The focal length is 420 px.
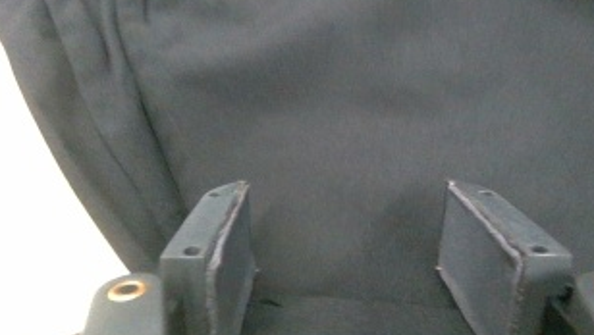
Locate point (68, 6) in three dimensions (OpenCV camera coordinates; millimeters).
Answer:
(-94, -66, 176)

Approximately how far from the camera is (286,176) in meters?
0.13

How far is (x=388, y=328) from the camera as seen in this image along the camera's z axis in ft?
0.30

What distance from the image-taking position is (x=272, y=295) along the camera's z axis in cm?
10.8

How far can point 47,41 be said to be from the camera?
0.551ft

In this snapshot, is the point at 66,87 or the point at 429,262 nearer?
the point at 429,262

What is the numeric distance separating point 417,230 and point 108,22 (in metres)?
0.14

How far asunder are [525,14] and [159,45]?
0.14 m

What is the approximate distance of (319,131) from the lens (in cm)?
13.5

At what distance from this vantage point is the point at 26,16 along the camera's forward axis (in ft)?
0.57

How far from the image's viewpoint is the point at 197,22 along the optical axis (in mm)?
168

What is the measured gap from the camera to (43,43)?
16.7 cm

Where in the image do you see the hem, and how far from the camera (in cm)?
(351, 326), 9.4 cm

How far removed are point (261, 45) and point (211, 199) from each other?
0.08 metres

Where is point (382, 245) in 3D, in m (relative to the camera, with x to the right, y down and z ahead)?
(0.023, 0.021, 0.111)

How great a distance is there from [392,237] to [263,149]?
49mm

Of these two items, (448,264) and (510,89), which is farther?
(510,89)
